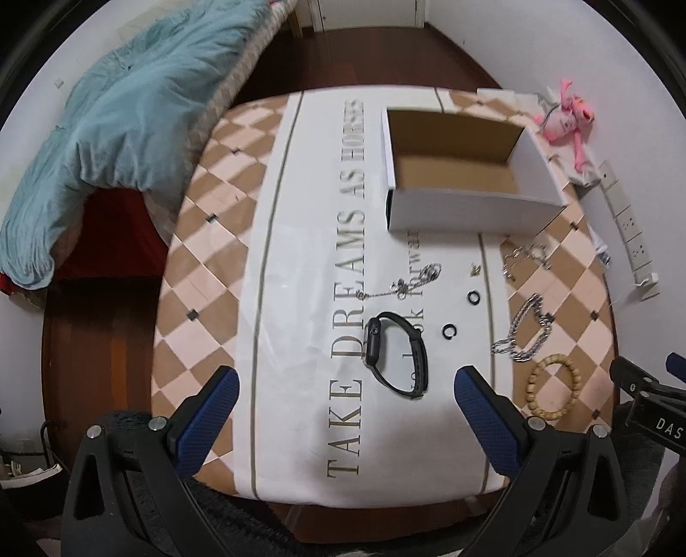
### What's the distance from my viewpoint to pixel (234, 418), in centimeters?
It's roughly 21.8 centimeters from the lens.

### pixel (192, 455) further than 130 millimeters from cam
No.

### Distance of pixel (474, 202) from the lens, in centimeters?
Maybe 19.6 centimeters.

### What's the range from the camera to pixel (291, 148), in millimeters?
309 millimeters.

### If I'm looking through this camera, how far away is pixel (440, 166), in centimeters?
I'd estimate 27.5 centimeters.

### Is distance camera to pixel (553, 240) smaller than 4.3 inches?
No.

